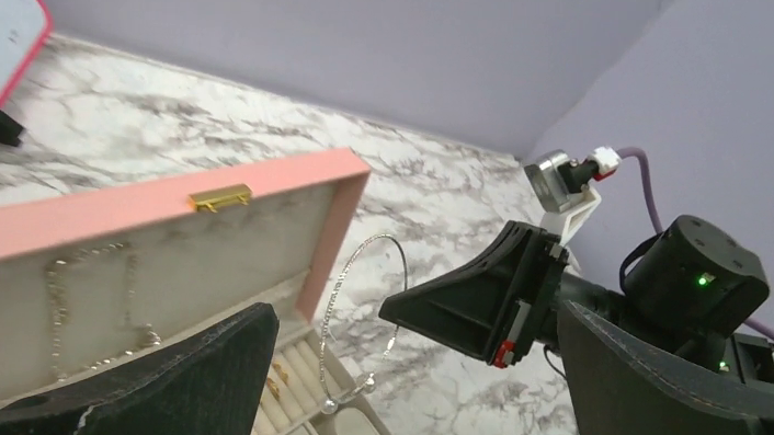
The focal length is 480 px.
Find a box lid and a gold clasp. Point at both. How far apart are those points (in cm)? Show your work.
Box lid: at (113, 268), depth ≈ 24.1 cm
Gold clasp: at (216, 198), depth ≈ 23.8 cm
Offset across the image ≈ 6.5 cm
Depth offset = 24.1 - 23.8 = 0.3 cm
Total distance = √(offset across the image² + depth offset²) = √(6.5² + 0.3²) = 6.5 cm
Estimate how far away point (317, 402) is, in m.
0.40
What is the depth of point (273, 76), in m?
0.71
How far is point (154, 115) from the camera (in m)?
0.56
